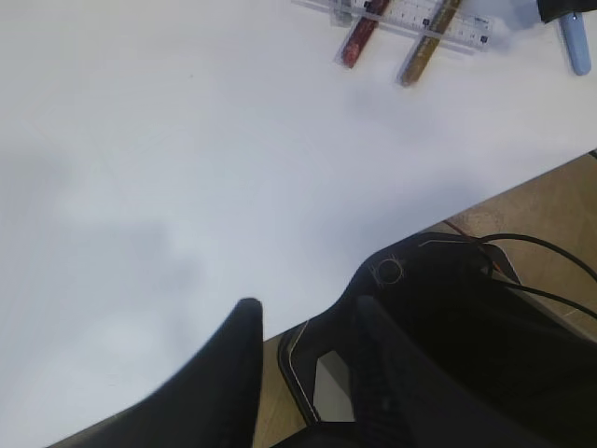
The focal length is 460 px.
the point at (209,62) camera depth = 37.3 cm.
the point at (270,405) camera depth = 117.4 cm.
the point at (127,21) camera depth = 37.1 cm.
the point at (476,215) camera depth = 122.2 cm.
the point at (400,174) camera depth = 37.7 cm.
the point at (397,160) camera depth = 37.8 cm.
